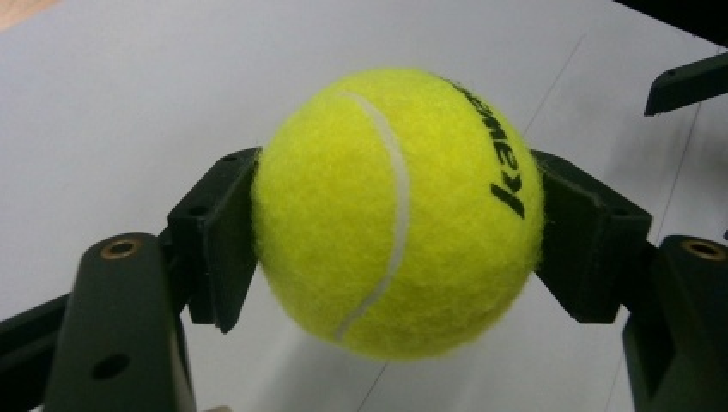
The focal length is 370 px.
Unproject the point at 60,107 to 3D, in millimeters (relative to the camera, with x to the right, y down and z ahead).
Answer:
(-171, -56, 209)

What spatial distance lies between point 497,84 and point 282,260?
0.225 m

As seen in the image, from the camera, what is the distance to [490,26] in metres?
0.281

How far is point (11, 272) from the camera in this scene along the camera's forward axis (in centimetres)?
16.6

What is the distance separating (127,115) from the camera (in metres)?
0.211

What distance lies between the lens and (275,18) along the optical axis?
261 mm

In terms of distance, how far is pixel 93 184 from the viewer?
0.189 meters

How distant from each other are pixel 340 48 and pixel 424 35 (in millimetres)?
64

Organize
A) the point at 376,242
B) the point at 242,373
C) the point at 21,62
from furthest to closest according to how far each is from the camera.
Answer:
the point at 21,62, the point at 242,373, the point at 376,242

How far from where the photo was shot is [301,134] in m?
0.082

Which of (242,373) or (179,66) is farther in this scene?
(179,66)

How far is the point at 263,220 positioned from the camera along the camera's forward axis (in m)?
0.088

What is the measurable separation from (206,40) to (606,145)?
0.888 feet

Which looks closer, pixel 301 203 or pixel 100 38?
pixel 301 203

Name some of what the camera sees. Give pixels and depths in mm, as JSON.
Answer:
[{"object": "yellow tennis ball", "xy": [395, 210], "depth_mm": 72}]

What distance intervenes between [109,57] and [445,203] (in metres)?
0.252

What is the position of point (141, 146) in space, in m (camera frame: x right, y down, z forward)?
(-0.121, -0.032, 0.202)

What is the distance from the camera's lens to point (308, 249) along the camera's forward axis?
79mm
